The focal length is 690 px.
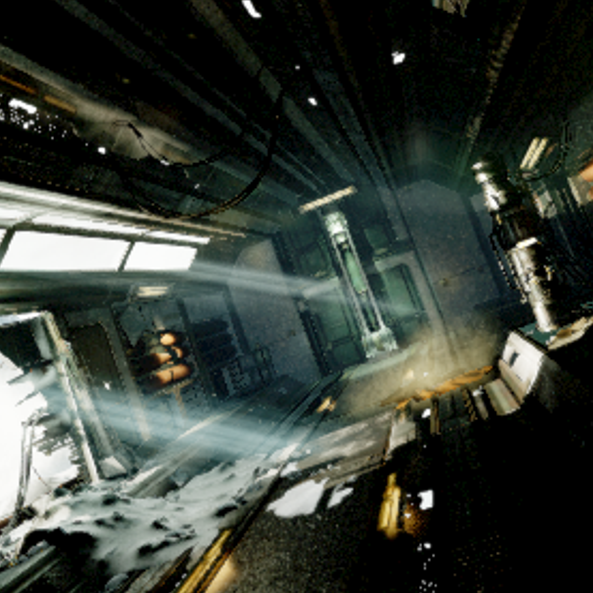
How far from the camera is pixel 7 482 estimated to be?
21.6m

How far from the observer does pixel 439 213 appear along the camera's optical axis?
18.1 metres

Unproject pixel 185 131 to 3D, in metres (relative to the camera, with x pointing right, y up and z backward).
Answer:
(-1.66, 2.50, -10.08)

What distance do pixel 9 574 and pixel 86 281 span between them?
521cm

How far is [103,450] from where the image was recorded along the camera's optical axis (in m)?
10.6

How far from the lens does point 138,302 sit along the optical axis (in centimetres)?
1396

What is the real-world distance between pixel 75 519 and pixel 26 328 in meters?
3.83

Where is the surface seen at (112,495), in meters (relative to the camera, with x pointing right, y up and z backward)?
(-2.13, -2.26, -8.47)

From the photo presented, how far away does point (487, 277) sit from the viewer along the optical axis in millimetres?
17928

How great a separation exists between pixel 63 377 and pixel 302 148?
5.84m

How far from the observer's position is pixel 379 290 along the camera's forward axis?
1851 cm

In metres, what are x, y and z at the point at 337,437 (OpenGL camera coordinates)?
(0.58, -1.91, -9.90)

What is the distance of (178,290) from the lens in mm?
15711

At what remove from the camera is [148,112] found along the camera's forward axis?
28.6 feet

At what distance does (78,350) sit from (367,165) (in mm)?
7231

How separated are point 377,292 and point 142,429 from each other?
27.7 feet

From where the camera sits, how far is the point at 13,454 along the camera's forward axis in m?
22.5
